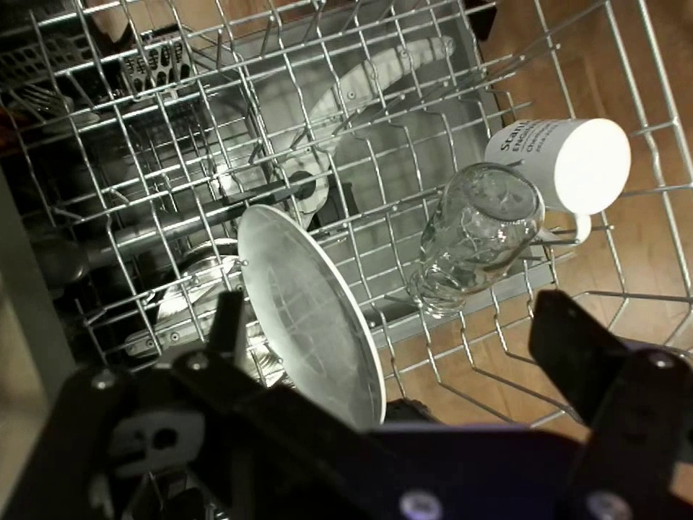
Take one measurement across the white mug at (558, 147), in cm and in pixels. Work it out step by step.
Physical size ≈ 10.5 cm
Endpoints: (527, 120), (616, 199)
Size in the image = √((616 - 527)² + (199 - 120)²) = 119 px
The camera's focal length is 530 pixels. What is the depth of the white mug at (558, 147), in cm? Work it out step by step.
Depth = focal length · physical size / size in the image = 530 · 10.5 / 119 = 46.8 cm
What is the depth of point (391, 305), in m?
0.56
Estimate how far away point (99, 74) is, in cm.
46.5
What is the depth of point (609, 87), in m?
1.22
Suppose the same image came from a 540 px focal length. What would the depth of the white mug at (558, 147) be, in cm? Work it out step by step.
Depth = focal length · physical size / size in the image = 540 · 10.5 / 119 = 47.6 cm
